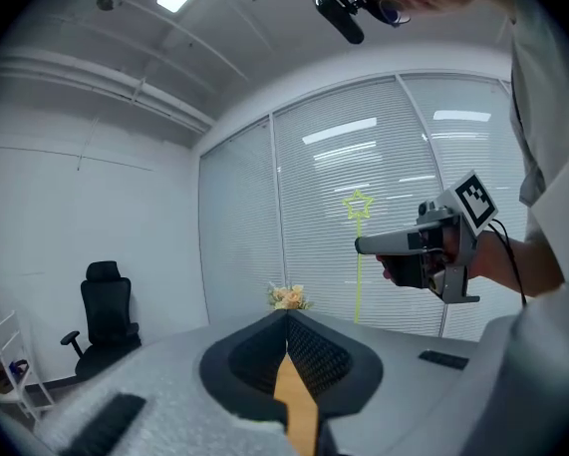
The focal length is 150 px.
**Question:** How far back from the star stick at (359, 207) is the spot at pixel (160, 237) along the optical axis? Use a full sentence.
**Answer:** Subtracting the depth of the star stick at (359, 207) from that of the spot at pixel (160, 237) gives 0.54 m.

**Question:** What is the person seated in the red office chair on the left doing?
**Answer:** The chair is black and unoccupied.

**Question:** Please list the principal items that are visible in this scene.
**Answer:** Office chair, flowers, star-topped stick, grippers, window blinds, table.

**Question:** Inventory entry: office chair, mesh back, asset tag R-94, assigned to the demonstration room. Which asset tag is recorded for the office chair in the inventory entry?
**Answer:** The recorded asset tag for the office chair is R-94.

**Question:** Along the viewing direction, how far away is the spot at pixel (235, 167)? Use a full sentence.
**Answer:** The camera is separated from the spot at pixel (235, 167) by 1.41 m.

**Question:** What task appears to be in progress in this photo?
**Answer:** Apparently handling or arranging decorative items with hand-held grippers.

